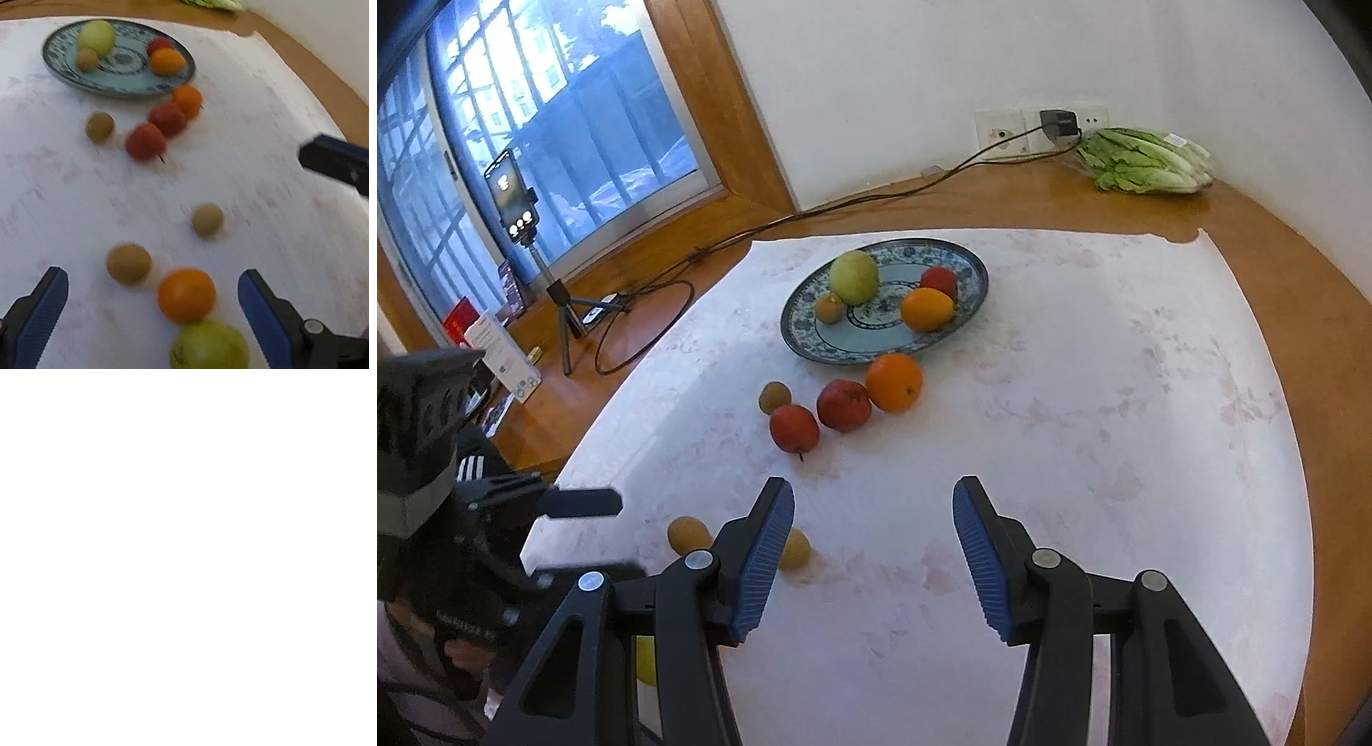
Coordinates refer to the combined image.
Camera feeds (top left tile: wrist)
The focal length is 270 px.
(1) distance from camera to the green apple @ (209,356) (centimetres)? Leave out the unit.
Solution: 11.2
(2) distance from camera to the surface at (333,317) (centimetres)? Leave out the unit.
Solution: 19.5
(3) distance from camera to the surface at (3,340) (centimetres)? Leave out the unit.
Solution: 5.4
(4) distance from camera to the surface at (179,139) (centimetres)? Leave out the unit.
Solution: 24.1
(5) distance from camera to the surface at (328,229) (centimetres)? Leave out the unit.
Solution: 25.0
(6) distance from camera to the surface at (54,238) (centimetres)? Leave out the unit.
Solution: 15.4
